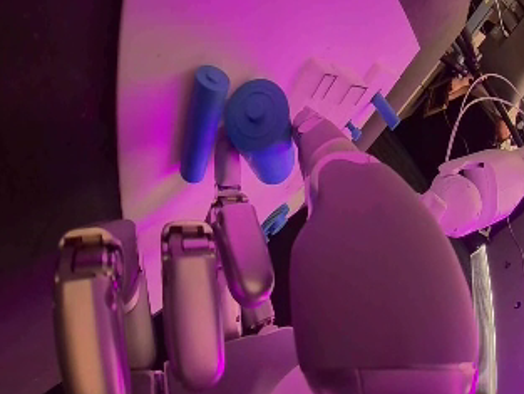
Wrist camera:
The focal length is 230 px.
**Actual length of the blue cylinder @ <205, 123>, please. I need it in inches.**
Approximately 2.0 in.

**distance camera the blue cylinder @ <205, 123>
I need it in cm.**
Around 8.9 cm.

